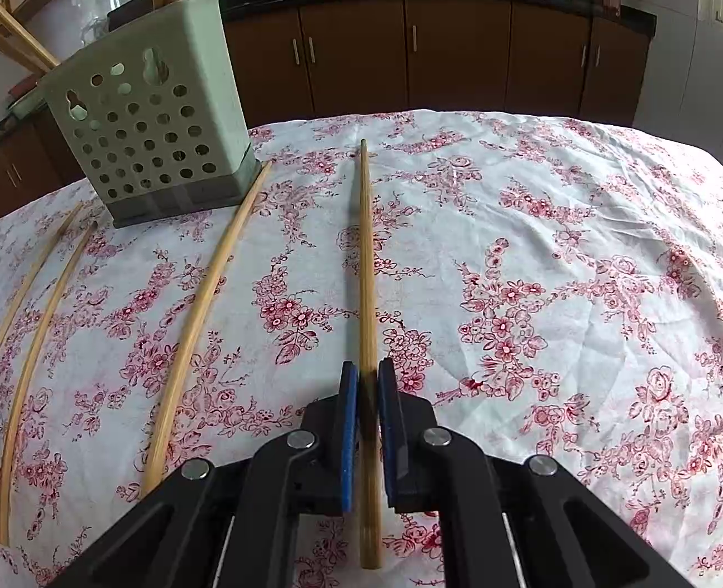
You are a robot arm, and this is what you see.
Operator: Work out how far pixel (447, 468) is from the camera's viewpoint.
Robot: ~6 centimetres.
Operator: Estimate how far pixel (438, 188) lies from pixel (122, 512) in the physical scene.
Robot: ~25 centimetres.
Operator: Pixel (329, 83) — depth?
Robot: ~115 centimetres.
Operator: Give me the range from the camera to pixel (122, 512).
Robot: ~10 centimetres.
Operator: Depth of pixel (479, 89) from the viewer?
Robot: ~115 centimetres.
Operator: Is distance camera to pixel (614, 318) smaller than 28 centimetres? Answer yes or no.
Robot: Yes.
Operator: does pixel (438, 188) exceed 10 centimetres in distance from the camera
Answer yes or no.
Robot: Yes.
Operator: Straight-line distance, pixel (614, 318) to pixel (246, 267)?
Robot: ~19 centimetres.
